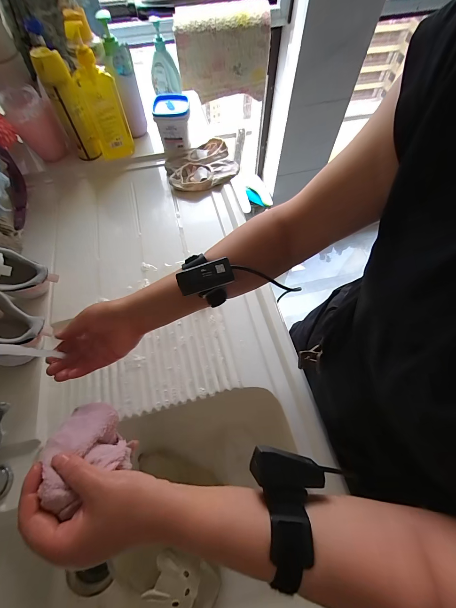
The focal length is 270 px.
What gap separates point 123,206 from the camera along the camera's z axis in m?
0.697

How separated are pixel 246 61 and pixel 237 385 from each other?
104.2 centimetres

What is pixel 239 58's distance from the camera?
881 mm

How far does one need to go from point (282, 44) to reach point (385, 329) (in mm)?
1152

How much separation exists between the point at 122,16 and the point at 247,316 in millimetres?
949

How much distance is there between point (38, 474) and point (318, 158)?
4.667ft

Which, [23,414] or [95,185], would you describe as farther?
[95,185]

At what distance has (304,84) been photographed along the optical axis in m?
0.907

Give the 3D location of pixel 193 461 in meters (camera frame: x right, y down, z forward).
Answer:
(-0.078, 0.353, 0.602)

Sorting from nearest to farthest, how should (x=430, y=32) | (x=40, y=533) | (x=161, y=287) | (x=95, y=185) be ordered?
(x=430, y=32) → (x=40, y=533) → (x=161, y=287) → (x=95, y=185)

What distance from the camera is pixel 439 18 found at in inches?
7.43

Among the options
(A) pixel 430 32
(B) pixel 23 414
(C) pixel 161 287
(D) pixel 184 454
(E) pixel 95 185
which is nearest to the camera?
(A) pixel 430 32

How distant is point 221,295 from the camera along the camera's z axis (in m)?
0.387

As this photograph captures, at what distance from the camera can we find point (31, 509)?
23.7 centimetres

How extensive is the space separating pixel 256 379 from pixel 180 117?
64.6 cm

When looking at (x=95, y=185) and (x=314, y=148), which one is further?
(x=314, y=148)

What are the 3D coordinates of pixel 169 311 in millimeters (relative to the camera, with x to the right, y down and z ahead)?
(-83, 11, 378)

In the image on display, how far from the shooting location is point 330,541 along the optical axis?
0.773 ft

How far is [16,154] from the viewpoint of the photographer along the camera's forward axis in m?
0.731

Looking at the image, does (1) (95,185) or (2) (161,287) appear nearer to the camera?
(2) (161,287)

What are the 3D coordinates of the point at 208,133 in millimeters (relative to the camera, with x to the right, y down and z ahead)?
(-100, -872, 1360)

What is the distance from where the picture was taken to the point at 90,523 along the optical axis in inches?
9.07

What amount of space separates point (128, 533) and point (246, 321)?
1.190 ft
